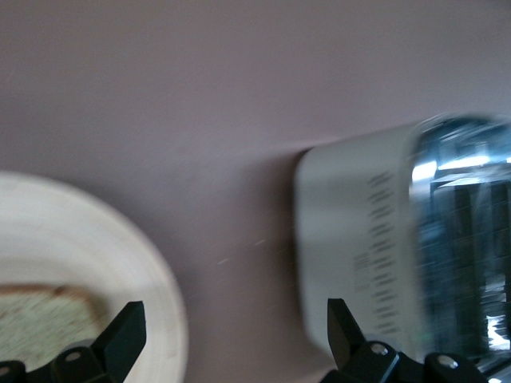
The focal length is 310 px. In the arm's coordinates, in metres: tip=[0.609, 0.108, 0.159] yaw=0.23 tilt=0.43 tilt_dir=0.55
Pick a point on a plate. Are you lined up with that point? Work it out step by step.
Plate: at (62, 237)
Where the gripper would land: (180, 254)
Gap right in the picture ≈ -0.098 m
Gap up in the picture ≈ 0.028 m
Picture right, in the arm's axes = (cos(yaw), sin(yaw)) = (cos(0.23), sin(0.23)) = (0.974, 0.228)
Picture up, in the arm's axes = (-sin(yaw), cos(yaw)) = (-0.228, 0.974)
Move = gap right × picture right + gap up × picture up = -0.098 × (0.974, 0.228) + 0.028 × (-0.228, 0.974) = (-0.102, 0.005) m
Target = tip + move = (0.609, 0.108) + (-0.102, 0.005) = (0.507, 0.113) m
Distance to move = √((-0.102)² + 0.005²) = 0.102 m
Lined up (within 0.02 m)? 0.102 ≥ 0.02, so no
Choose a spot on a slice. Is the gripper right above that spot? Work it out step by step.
Slice: at (43, 318)
Where the gripper would land: (180, 254)
Gap right in the picture ≈ -0.115 m
Gap up in the picture ≈ -0.040 m
Picture right, in the arm's axes = (cos(yaw), sin(yaw)) = (cos(0.23), sin(0.23)) = (0.974, 0.228)
Picture up, in the arm's axes = (-sin(yaw), cos(yaw)) = (-0.228, 0.974)
Move = gap right × picture right + gap up × picture up = -0.115 × (0.974, 0.228) + (-0.040) × (-0.228, 0.974) = (-0.103, -0.065) m
Target = tip + move = (0.609, 0.108) + (-0.103, -0.065) = (0.506, 0.043) m
Distance to move = √((-0.103)² + (-0.065)²) = 0.122 m
Lined up (within 0.02 m)? 0.122 ≥ 0.02, so no
